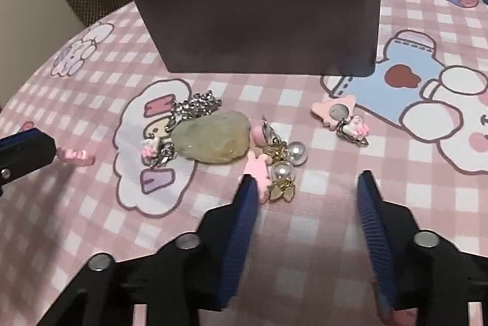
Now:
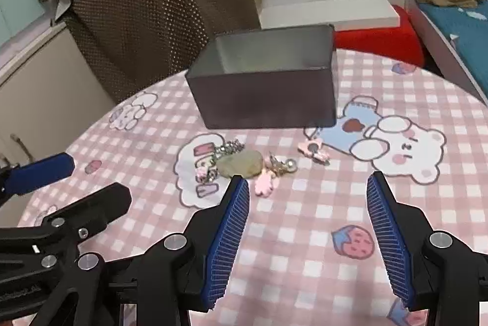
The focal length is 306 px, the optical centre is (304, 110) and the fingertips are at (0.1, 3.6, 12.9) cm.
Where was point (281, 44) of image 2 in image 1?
out of view
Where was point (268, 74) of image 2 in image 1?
out of view
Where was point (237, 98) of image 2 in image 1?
[215, 20]
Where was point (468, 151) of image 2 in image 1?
out of view
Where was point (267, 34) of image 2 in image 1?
out of view
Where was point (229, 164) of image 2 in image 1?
[192, 135]
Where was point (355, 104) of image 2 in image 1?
[401, 42]
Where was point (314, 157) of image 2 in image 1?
[340, 131]
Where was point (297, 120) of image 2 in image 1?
[311, 61]
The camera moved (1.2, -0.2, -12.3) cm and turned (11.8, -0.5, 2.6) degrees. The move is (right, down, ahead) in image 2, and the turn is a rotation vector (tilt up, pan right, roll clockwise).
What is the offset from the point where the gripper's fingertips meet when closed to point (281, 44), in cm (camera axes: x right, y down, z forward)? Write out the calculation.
In image 1: out of view, so can't triangulate
Depth ≈ 35.1 cm
Right of the camera = (x - centre x) × depth / focal length = (281 - 304) × 35.1 / 306 = -2.6 cm
Down from the camera = (y - centre y) × depth / focal length = (44 - 110) × 35.1 / 306 = -7.6 cm
From the fingertips = (right, down, depth) - fingertips = (-2.6, -7.6, 35.1) - (0.1, 3.6, 12.9) = (-2.7, -11.2, 22.2) cm
If I closed now, would that point be between the fingertips? no
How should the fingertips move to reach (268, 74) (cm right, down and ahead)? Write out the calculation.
In image 1: out of view, so can't triangulate
Depth ≈ 27.2 cm
Right of the camera = (x - centre x) × depth / focal length = (268 - 304) × 27.2 / 306 = -3.2 cm
Down from the camera = (y - centre y) × depth / focal length = (74 - 110) × 27.2 / 306 = -3.2 cm
From the fingertips = (right, down, depth) - fingertips = (-3.2, -3.2, 27.2) - (0.1, 3.6, 12.9) = (-3.3, -6.8, 14.3) cm
If I closed now, would that point be between the fingertips? no
